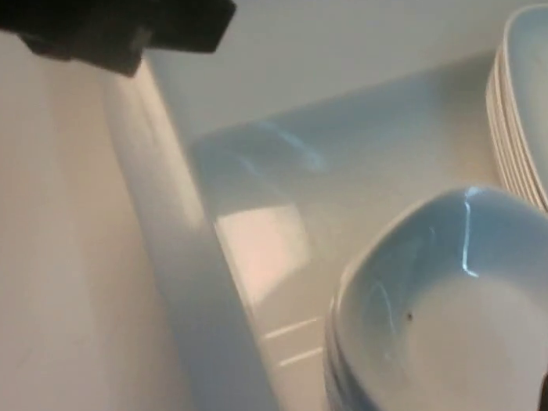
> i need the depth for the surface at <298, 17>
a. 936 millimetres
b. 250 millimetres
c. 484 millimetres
c. 484 millimetres
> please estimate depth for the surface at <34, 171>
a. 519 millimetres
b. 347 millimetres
a. 519 millimetres
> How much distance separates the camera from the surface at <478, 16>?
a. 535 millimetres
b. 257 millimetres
a. 535 millimetres
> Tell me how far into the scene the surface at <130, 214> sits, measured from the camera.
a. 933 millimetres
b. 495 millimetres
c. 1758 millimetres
b. 495 millimetres
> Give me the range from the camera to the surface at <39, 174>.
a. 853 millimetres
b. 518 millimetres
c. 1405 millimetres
b. 518 millimetres
